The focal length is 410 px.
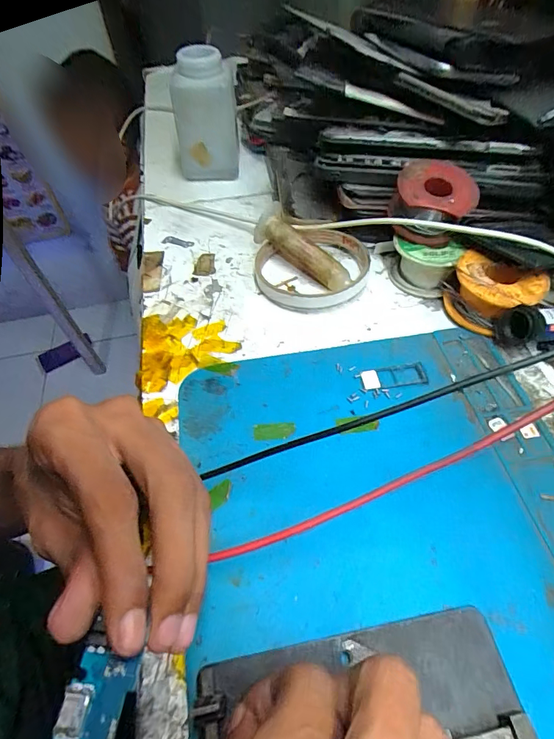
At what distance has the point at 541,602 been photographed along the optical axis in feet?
0.574

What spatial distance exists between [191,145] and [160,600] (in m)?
0.374

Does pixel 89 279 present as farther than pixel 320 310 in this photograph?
Yes

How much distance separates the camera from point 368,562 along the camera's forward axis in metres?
0.188

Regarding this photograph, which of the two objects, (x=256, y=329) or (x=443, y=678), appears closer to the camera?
(x=443, y=678)

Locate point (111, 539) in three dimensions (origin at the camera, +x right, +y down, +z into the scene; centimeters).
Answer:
(-5.1, 5.2, 12.7)

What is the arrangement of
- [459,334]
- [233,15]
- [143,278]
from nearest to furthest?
[459,334], [143,278], [233,15]

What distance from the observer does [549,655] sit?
163 millimetres

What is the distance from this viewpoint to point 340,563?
7.38 inches

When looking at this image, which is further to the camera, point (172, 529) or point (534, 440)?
point (534, 440)

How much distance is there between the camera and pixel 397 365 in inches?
9.93

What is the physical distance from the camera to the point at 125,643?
0.389 ft

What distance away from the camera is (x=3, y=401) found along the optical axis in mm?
1450

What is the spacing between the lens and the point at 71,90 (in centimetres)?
73.1

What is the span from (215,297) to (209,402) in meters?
0.092

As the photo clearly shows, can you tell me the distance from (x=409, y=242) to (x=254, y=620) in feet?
0.811

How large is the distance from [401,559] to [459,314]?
16.2cm

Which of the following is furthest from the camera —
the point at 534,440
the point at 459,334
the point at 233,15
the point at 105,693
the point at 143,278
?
the point at 233,15

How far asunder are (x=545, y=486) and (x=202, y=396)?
18.7 centimetres

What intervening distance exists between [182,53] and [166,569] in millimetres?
383

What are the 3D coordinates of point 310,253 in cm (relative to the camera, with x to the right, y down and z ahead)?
(2.4, -8.3, 29.3)

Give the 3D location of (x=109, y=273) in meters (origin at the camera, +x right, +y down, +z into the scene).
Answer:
(-0.639, -0.364, 1.567)

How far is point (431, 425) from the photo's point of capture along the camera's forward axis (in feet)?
0.767
